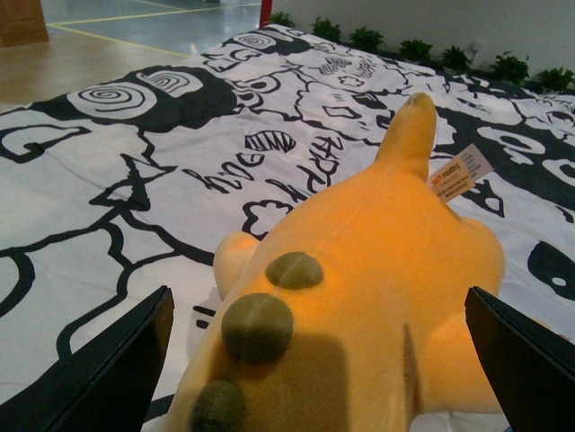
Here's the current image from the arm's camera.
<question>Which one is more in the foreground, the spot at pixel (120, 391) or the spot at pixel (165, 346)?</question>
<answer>the spot at pixel (120, 391)</answer>
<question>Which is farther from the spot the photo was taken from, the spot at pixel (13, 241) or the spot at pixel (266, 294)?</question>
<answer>the spot at pixel (13, 241)</answer>
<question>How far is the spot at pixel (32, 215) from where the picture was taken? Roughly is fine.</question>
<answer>30 centimetres</answer>
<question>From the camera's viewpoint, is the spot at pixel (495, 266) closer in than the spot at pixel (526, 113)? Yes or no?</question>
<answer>yes</answer>
